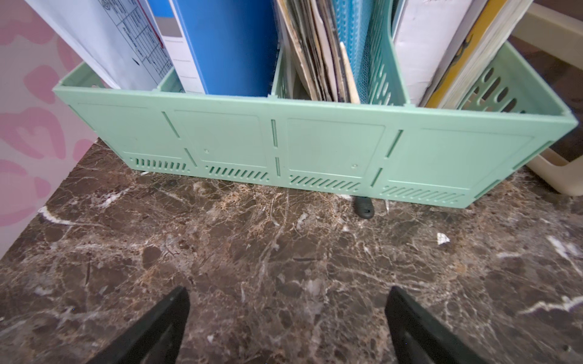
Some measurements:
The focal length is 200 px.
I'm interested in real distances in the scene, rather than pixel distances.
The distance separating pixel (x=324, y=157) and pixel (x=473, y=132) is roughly 8.8 cm.
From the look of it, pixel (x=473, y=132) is 11.8 cm from the camera.
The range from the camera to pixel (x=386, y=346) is 13.1 cm.
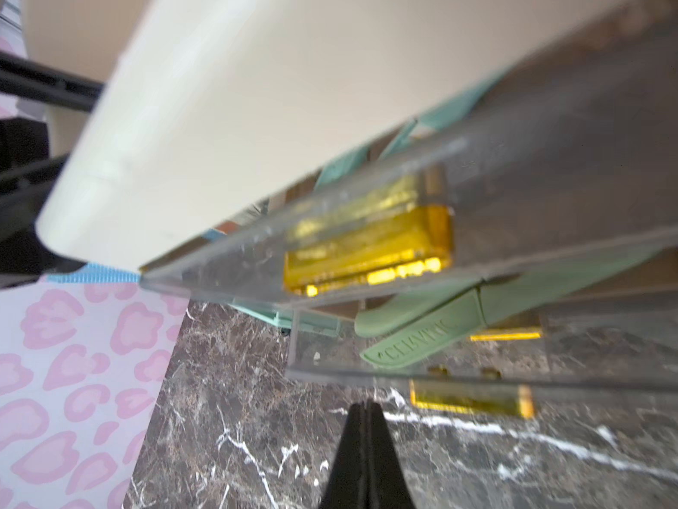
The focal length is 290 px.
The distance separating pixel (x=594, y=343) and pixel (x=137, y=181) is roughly 26.5 cm.
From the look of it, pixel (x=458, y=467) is 22.4 cm from the camera.
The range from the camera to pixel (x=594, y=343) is 18.9 cm.
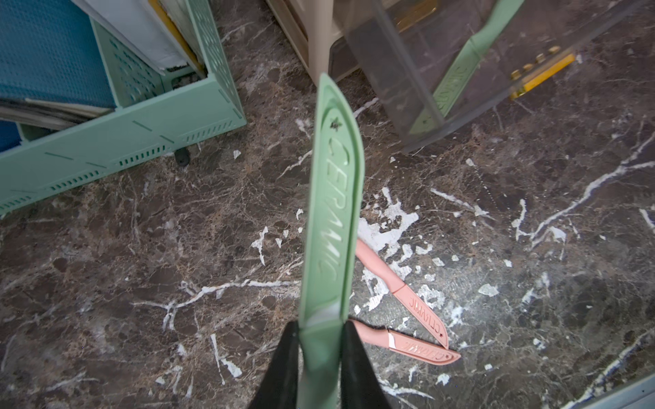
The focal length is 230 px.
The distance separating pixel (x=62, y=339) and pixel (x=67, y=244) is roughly 10.4 cm.
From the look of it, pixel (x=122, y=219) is 27.3 cm from the camera.
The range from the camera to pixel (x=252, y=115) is 28.1 cm.
